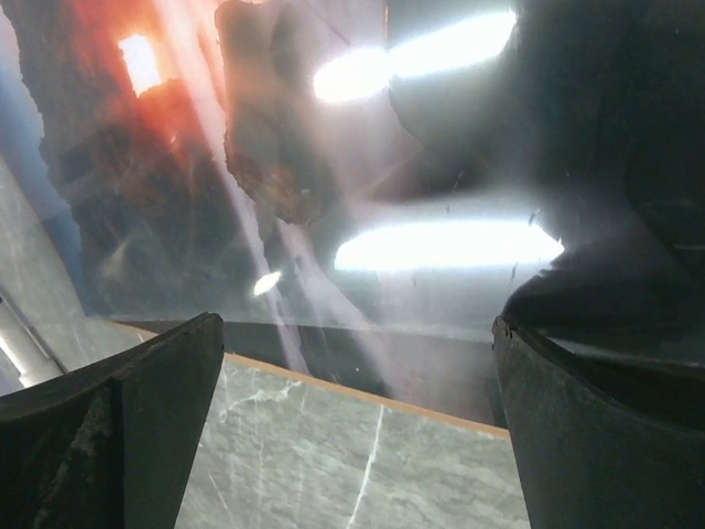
(1) distance the point at x=541, y=169 and the point at x=584, y=452
Answer in cm. Number only.
Solution: 7.3
(2) distance the point at x=294, y=73 and the point at x=561, y=393
Answer in cm. Number only.
Solution: 12.3
(3) distance the point at x=25, y=268 and the point at x=326, y=238
Answer in cm. Number only.
Solution: 35.7
(4) The point at x=584, y=452: more than 3.9 centimeters from the lens or not? Write 1 for yes and 0 for no.
Solution: 1
(5) How far is the point at x=326, y=238 from me, looking through this camera, in cm? Number only.
Solution: 18.3
(6) How far away does the point at x=561, y=393 sit from the point where this was shot, in cm? Number only.
Solution: 9.2
(7) Given the point at x=25, y=268 and the point at x=214, y=118, return the one farther from the camera.
Solution: point at x=25, y=268
(8) Checking: how far is the point at x=541, y=169 from my camera right now, in cm? Number only.
Solution: 12.5
